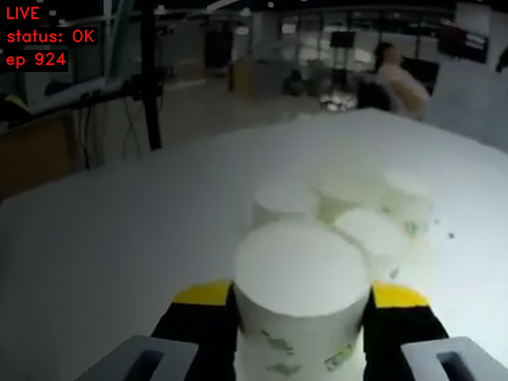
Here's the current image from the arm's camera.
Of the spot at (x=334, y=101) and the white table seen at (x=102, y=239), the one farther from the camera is the spot at (x=334, y=101).
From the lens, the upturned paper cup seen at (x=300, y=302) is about 7.8 cm away.
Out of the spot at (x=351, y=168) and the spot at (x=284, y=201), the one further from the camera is the spot at (x=351, y=168).
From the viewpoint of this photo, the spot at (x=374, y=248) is 14.6 cm away.
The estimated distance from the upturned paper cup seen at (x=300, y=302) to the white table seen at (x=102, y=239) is 28.3 cm.
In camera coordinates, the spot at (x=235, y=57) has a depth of 519.9 cm.
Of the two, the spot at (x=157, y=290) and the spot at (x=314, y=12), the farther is the spot at (x=314, y=12).
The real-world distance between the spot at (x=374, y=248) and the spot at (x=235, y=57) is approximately 588.1 cm.
